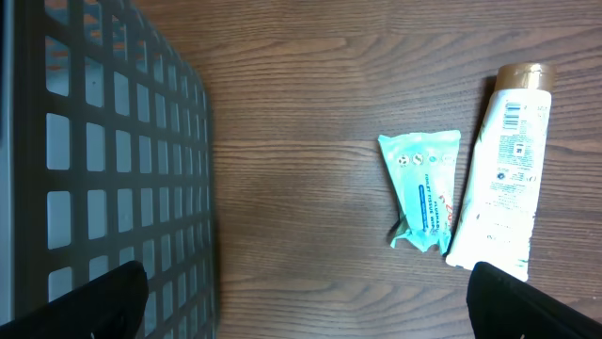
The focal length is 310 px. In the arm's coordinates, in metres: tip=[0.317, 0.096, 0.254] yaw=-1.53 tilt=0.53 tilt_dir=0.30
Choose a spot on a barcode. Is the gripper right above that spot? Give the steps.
Barcode: at (513, 106)
Spot straight below the gripper: (334, 213)
Offset right in the picture ≈ 0.174 m
Offset up in the picture ≈ 0.109 m
Picture right, in the arm's axes = (cos(yaw), sin(yaw)) = (cos(-1.53), sin(-1.53)) = (0.041, -0.999)
Picture up, in the arm's axes = (-sin(yaw), cos(yaw)) = (0.999, 0.041)
Move = offset right × picture right + offset up × picture up = 0.174 × (0.041, -0.999) + 0.109 × (0.999, 0.041) = (0.116, -0.169) m
New position = tip + move = (0.317, 0.096) + (0.116, -0.169) = (0.433, -0.073) m
Length of the move = √(0.116² + (-0.169)²) = 0.205 m
Lined up (within 0.02 m)? 0.205 ≥ 0.02, so no
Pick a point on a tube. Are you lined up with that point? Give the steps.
Tube: at (492, 240)
Spot straight below the gripper: (334, 213)
Offset right in the picture ≈ 0.159 m
Offset up in the picture ≈ -0.023 m
Picture right, in the arm's axes = (cos(yaw), sin(yaw)) = (cos(-1.53), sin(-1.53)) = (0.041, -0.999)
Picture up, in the arm's axes = (-sin(yaw), cos(yaw)) = (0.999, 0.041)
Move = offset right × picture right + offset up × picture up = 0.159 × (0.041, -0.999) + (-0.023) × (0.999, 0.041) = (-0.016, -0.160) m
New position = tip + move = (0.317, 0.096) + (-0.016, -0.160) = (0.301, -0.064) m
Length of the move = √((-0.016)² + (-0.160)²) = 0.161 m
Lined up (within 0.02 m)? 0.161 ≥ 0.02, so no
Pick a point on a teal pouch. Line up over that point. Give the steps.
Teal pouch: at (419, 153)
Spot straight below the gripper: (334, 213)
Offset right in the picture ≈ 0.088 m
Offset up in the picture ≈ 0.064 m
Picture right, in the arm's axes = (cos(yaw), sin(yaw)) = (cos(-1.53), sin(-1.53)) = (0.041, -0.999)
Picture up, in the arm's axes = (-sin(yaw), cos(yaw)) = (0.999, 0.041)
Move = offset right × picture right + offset up × picture up = 0.088 × (0.041, -0.999) + 0.064 × (0.999, 0.041) = (0.068, -0.085) m
New position = tip + move = (0.317, 0.096) + (0.068, -0.085) = (0.385, 0.011) m
Length of the move = √(0.068² + (-0.085)²) = 0.109 m
Lined up already (within 0.02 m)? 0.109 ≥ 0.02, so no
